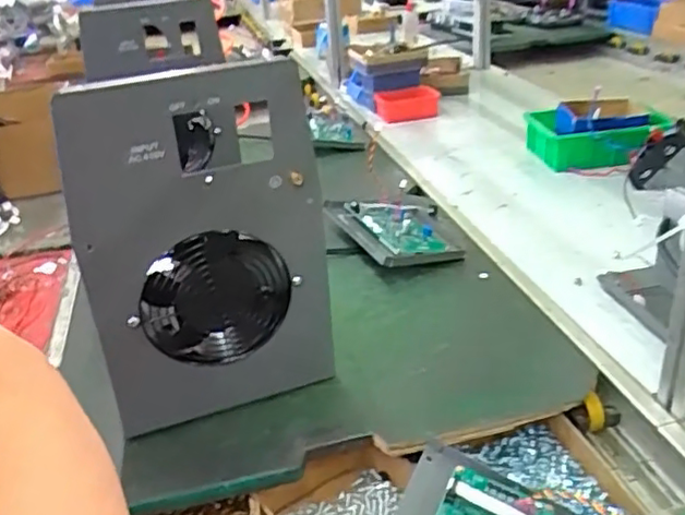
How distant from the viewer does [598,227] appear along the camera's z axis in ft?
3.76

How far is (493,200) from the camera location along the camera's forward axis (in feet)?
4.00

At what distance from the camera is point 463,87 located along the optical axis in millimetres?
1808

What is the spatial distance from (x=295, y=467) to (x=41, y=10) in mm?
2315

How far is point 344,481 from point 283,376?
0.433 feet

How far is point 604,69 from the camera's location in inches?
86.14

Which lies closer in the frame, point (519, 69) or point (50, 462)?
point (50, 462)

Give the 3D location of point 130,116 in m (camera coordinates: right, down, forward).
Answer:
(-0.172, -0.114, 0.546)

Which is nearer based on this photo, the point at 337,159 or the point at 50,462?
the point at 50,462

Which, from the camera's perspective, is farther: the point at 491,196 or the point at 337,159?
the point at 337,159

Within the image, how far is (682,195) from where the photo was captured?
61.6cm

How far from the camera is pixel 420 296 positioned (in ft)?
3.05

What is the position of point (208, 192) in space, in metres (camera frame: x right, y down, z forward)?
(-0.122, -0.059, 0.616)

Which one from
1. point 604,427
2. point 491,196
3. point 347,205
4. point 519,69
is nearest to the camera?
point 604,427

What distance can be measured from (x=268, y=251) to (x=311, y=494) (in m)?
0.27

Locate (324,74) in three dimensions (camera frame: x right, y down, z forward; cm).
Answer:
(-5.1, -52.2, 192.9)

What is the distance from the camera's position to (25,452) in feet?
0.71

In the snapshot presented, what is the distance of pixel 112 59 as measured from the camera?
1.08 m

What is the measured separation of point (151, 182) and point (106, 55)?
57.9 cm

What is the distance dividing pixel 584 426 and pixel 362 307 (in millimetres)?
321

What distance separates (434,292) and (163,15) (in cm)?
61.5

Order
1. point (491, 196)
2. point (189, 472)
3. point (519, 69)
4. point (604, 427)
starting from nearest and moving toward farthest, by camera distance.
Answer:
point (189, 472)
point (604, 427)
point (491, 196)
point (519, 69)

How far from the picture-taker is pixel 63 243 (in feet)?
3.86
